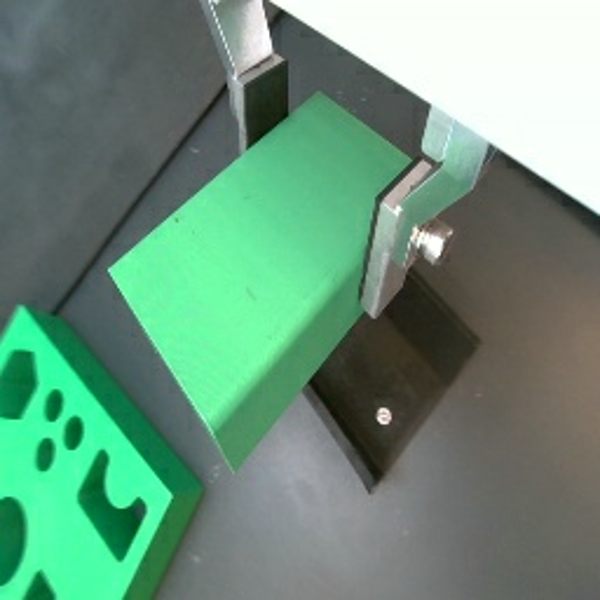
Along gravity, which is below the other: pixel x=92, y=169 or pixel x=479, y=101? Pixel x=92, y=169 is lower.
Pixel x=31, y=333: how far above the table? It's 0.049 metres up.
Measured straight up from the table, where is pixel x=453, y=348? It's 0.020 metres up.
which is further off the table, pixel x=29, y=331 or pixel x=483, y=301 Pixel x=29, y=331 is higher.
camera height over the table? The camera is at 0.310 metres.
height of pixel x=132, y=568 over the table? Its height is 0.050 metres.
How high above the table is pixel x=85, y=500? It's 0.042 metres up.
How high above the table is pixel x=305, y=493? Its height is 0.000 metres.
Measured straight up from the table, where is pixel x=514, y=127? Its height is 0.247 metres.
